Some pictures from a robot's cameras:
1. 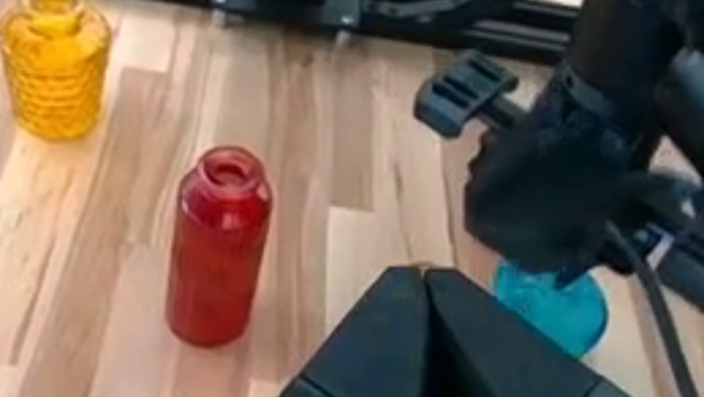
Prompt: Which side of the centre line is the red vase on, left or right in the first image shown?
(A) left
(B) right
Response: A

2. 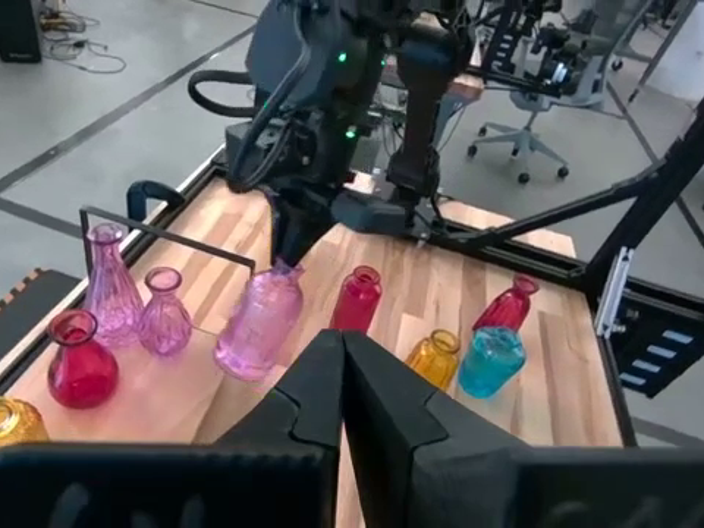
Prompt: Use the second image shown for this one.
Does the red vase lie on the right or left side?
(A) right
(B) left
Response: B

